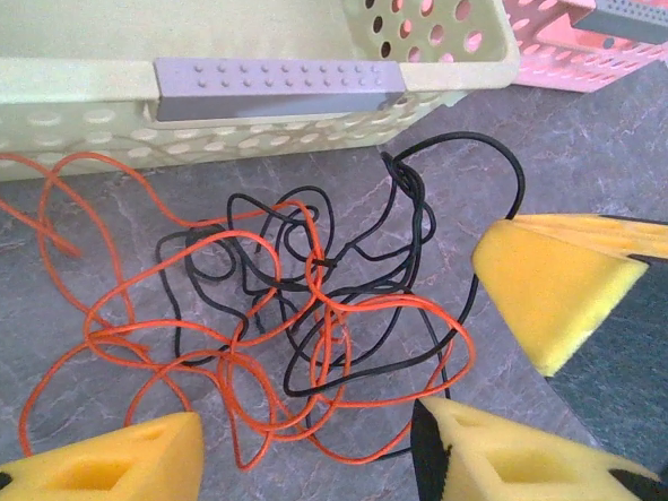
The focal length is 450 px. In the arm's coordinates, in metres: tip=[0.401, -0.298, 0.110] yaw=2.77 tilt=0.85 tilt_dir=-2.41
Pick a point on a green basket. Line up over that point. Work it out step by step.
Green basket: at (48, 86)
Going straight down, the gripper lands at: (202, 406)
Offset right in the picture ≈ -0.058 m
Offset up in the picture ≈ 0.073 m
Picture right, in the arm's axes = (cos(yaw), sin(yaw)) = (cos(2.77), sin(2.77)) = (-0.932, 0.363)
Picture up, in the arm's axes = (-sin(yaw), cos(yaw)) = (-0.363, -0.932)
Move = offset right × picture right + offset up × picture up = -0.058 × (-0.932, 0.363) + 0.073 × (-0.363, -0.932) = (0.028, -0.089) m
Goal = tip + move = (0.401, -0.298) + (0.028, -0.089) = (0.429, -0.387) m
Length of the move = √(0.028² + (-0.089)²) = 0.093 m
Lined up before the move (within 0.02 m)? 0.093 ≥ 0.02, so no
